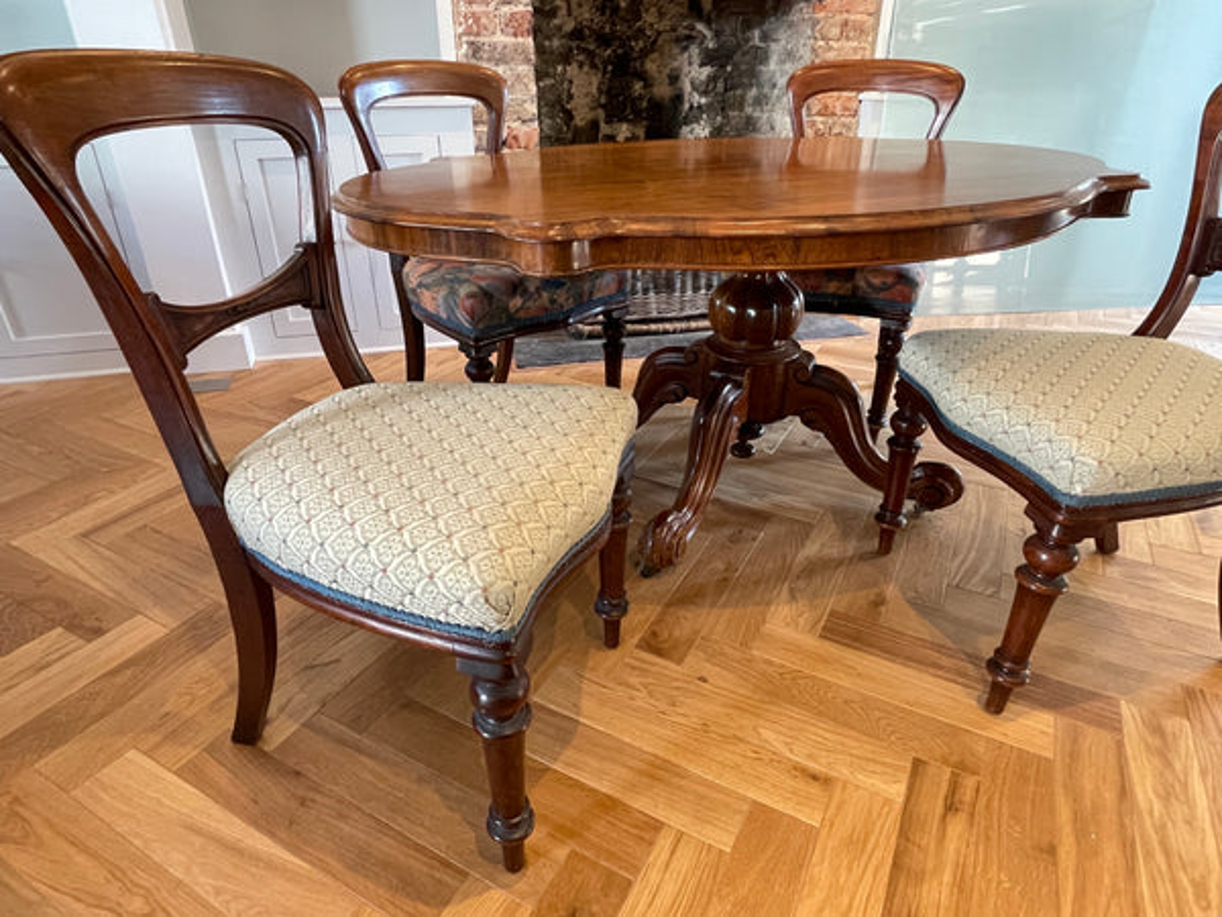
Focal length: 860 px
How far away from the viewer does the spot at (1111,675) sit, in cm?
157.9 centimetres.
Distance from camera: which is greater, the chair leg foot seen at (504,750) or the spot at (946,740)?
I'd go with the spot at (946,740).
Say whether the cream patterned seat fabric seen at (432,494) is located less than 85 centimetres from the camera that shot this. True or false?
False
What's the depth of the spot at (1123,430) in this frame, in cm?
128.8 centimetres, roughly.
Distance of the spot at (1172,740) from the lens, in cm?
I'd say 144.6 centimetres.
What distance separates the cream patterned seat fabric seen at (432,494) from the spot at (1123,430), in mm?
They're about 1017 millimetres apart.
